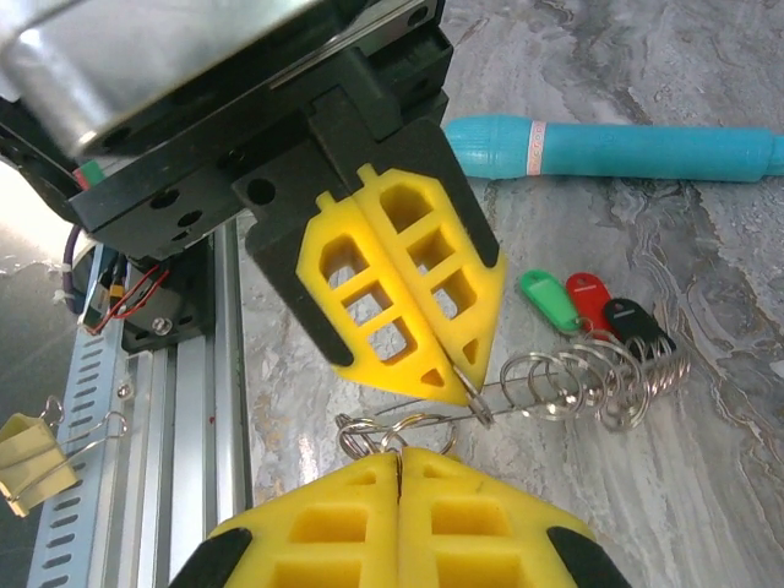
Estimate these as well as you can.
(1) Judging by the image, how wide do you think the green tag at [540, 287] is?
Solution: 1.9 cm
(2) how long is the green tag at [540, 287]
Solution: 4.6 cm
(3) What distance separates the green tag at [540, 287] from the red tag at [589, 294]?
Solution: 2.7 cm
